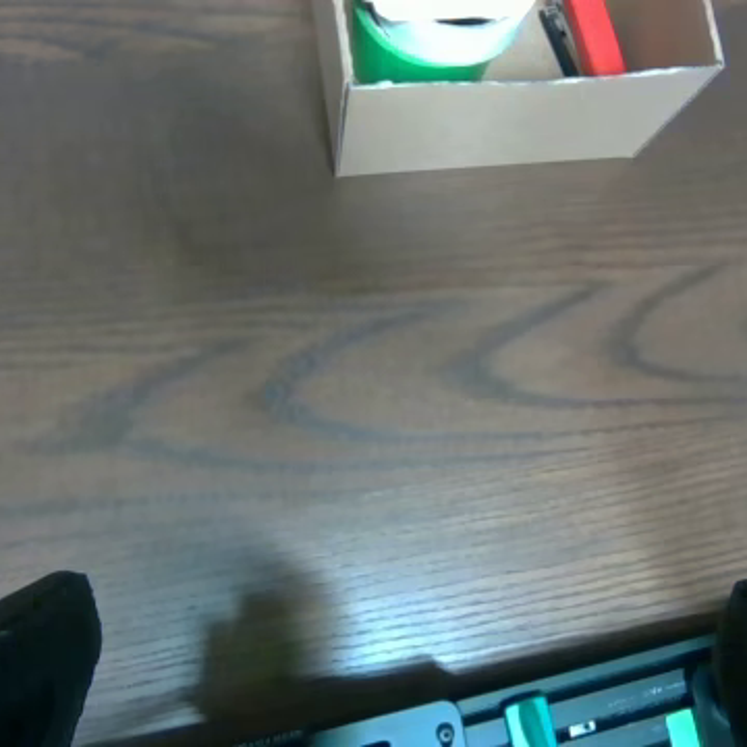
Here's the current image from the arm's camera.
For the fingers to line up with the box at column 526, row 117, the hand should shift 6 centimeters right.
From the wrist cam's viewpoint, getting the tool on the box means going up.
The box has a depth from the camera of 35 centimeters.
